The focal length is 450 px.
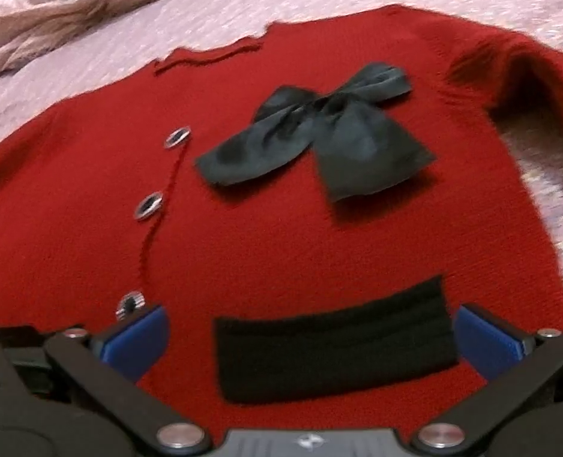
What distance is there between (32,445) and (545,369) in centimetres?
8.5

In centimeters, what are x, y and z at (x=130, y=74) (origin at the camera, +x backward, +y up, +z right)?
(-44.8, 16.5, -16.7)

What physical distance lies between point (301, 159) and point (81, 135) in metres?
0.24

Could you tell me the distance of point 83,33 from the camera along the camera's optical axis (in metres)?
0.71

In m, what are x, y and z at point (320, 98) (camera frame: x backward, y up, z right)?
(-0.297, 0.089, 0.026)

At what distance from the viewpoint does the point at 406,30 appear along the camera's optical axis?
340mm

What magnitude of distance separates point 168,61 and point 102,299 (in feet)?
0.94

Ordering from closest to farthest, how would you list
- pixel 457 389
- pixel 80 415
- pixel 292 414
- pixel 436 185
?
pixel 80 415 < pixel 457 389 < pixel 292 414 < pixel 436 185

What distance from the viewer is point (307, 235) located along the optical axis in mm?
238

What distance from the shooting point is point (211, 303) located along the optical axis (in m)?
0.23

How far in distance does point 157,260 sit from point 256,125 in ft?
0.38

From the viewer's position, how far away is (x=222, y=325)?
0.737 ft

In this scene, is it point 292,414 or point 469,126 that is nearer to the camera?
point 292,414

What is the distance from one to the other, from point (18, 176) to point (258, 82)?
246 millimetres

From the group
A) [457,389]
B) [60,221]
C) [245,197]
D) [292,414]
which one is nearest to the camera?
[457,389]

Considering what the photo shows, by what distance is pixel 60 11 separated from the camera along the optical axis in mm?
674

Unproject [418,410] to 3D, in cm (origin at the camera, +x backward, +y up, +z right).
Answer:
(-17.5, -7.9, 5.7)

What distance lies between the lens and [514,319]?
16.9cm

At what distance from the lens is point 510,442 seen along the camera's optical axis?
51 millimetres

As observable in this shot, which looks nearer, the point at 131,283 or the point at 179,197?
the point at 131,283

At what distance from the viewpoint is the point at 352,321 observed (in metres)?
0.20

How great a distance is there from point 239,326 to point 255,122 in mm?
159

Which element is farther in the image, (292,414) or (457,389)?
(292,414)
